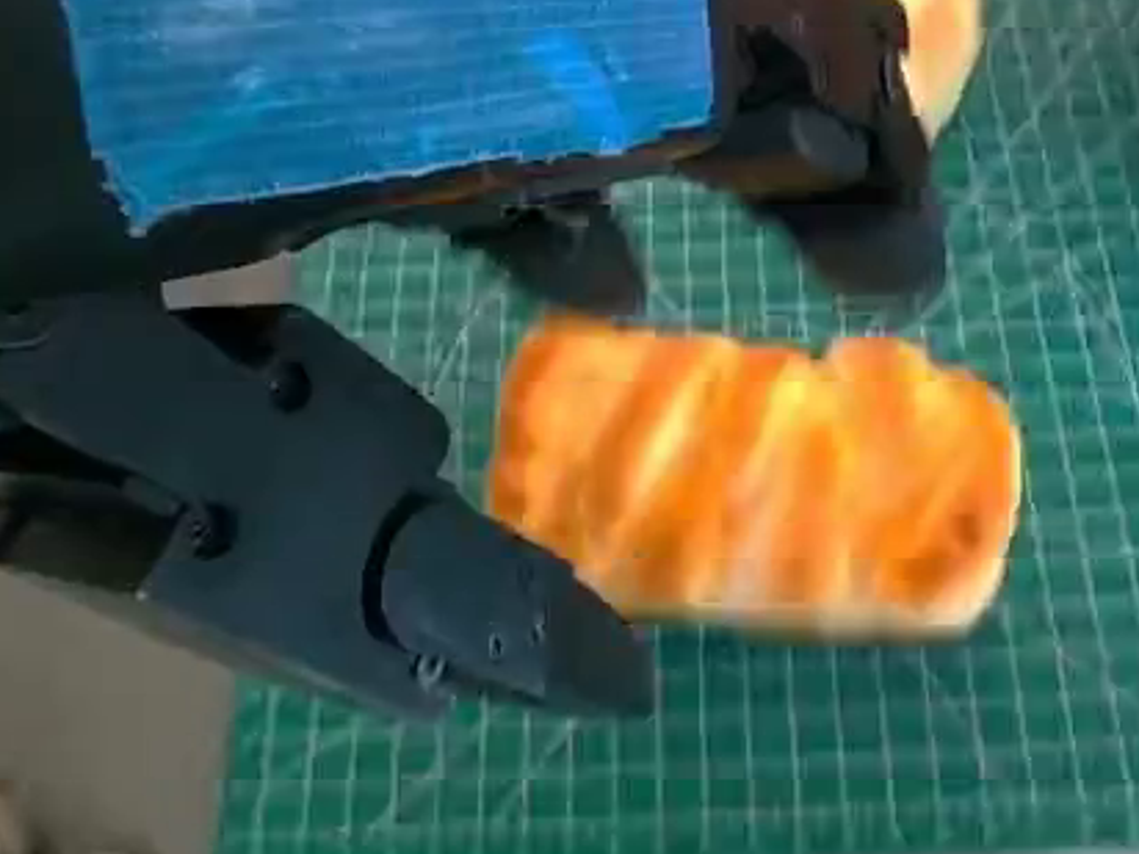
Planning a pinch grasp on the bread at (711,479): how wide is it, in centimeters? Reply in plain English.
The bread at (711,479) measures 5.6 centimeters across.
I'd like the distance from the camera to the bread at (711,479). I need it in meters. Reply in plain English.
Measured from the camera, the bread at (711,479) is 0.212 meters away.
